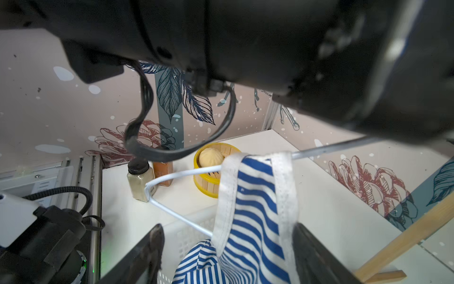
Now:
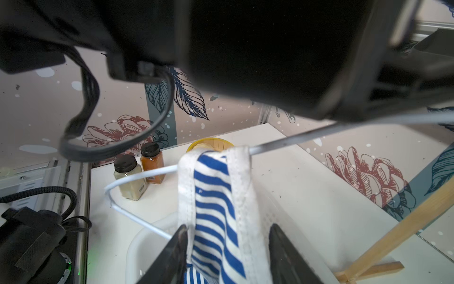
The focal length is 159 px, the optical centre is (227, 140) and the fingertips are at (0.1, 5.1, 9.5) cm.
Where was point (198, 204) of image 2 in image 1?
[238, 201]
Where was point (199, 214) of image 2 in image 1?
[238, 210]
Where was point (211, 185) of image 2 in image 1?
[253, 185]
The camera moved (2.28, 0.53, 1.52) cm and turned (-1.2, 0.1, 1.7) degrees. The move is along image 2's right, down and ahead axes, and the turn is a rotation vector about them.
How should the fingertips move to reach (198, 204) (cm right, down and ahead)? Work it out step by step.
In image 1: (238, 201)
Lens distortion: small
With the camera's turn undone = (238, 201) rotated by (1.2, -0.1, -1.7) degrees = (239, 197)
Disparity in x = 239 − 198 = 41 px
Pixels from centre = 239 − 227 = 12 px
Depth = (focal length × move right − pixels from centre × move ahead) ÷ disparity = (159 × 2.28 − 12 × 1.52) ÷ 41 = (362.52 − 18.24) ÷ 41 = 344.28 ÷ 41 = 8.4 cm
Right of the camera ≈ -1.6 cm
Down from the camera ≈ 3.1 cm
From the fingertips = (right, down, depth) − fingertips = (-1.6, 3.1, 8.4) − (0.1, 5.1, 9.5) = (-1.7, -2.0, -1.1) cm
Between the fingers? no
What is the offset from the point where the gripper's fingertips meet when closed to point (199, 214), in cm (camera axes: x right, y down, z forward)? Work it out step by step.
In image 1: (238, 210)
Lens distortion: small
With the camera's turn undone = (238, 210) rotated by (1.2, -0.1, -1.7) degrees = (240, 206)
Disparity in x = 240 − 199 = 41 px
Pixels from centre = 240 − 227 = 13 px
Depth = (focal length × move right − pixels from centre × move ahead) ÷ disparity = (159 × 2.28 − 13 × 1.52) ÷ 41 = (362.52 − 19.76) ÷ 41 = 342.76 ÷ 41 = 8.4 cm
Right of the camera ≈ -1.5 cm
Down from the camera ≈ 3.6 cm
From the fingertips = (right, down, depth) − fingertips = (-1.5, 3.6, 8.4) − (0.1, 5.1, 9.5) = (-1.6, -1.5, -1.1) cm
Between the fingers? maybe
